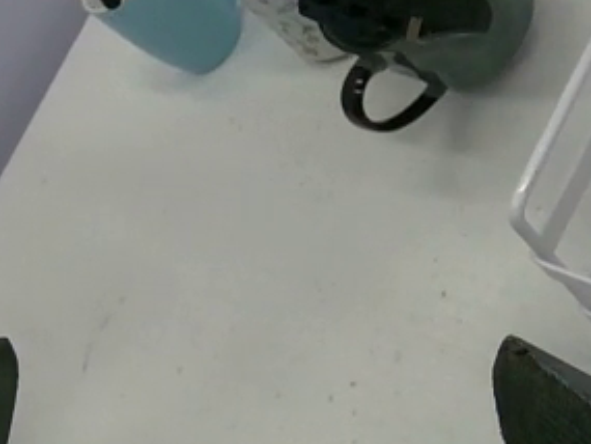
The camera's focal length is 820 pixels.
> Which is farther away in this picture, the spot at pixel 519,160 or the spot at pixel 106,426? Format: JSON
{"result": "spot at pixel 106,426"}
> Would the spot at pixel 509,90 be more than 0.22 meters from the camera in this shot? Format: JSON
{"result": true}
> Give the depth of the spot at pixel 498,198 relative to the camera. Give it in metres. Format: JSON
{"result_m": 0.438}
